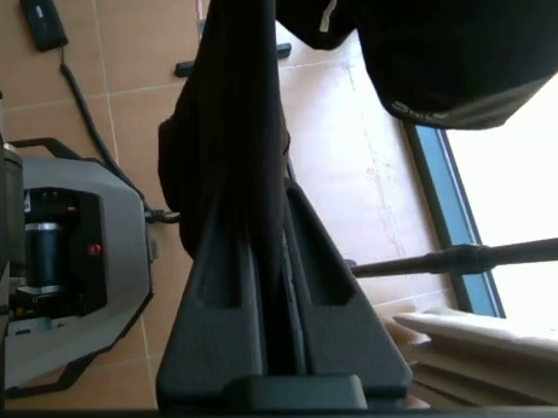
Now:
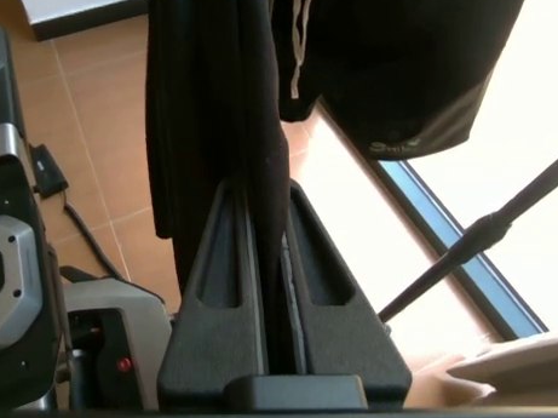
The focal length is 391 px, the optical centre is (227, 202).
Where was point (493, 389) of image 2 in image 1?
[428, 339]
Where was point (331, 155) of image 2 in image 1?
[357, 74]
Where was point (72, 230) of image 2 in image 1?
[66, 94]
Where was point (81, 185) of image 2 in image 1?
[82, 46]
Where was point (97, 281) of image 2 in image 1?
[80, 162]
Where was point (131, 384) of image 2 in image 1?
[98, 265]
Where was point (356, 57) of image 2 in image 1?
[407, 6]
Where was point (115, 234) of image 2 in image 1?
[110, 109]
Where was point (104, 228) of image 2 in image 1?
[100, 99]
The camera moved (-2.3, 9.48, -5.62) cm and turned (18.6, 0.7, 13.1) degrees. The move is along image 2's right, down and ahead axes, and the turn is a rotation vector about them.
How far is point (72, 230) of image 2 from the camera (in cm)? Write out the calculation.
In image 1: (66, 94)
Lens distortion: small
Corrected for the turn = (66, 94) rotated by (-18.6, -0.7, -13.1) degrees = (58, 261)
Disparity in y = 261 - 230 = 31 px
Pixels from centre = 261 - 202 = 59 px
Depth = (focal length * move down - pixels from centre * move ahead) / disparity = (391 * 9.48 - 59 * (-5.62)) / 31 = (3706.68 - (-331.58)) / 31 = 4038.26 / 31 = 130.3 cm
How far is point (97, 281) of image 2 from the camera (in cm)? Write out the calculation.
In image 1: (80, 162)
Lens distortion: small
Corrected for the turn = (80, 162) rotated by (-18.6, -0.7, -13.1) degrees = (79, 326)
Disparity in y = 326 - 281 = 45 px
Pixels from centre = 326 - 202 = 124 px
Depth = (focal length * move down - pixels from centre * move ahead) / disparity = (391 * 9.48 - 124 * (-5.62)) / 45 = (3706.68 - (-696.88)) / 45 = 4403.56 / 45 = 97.9 cm
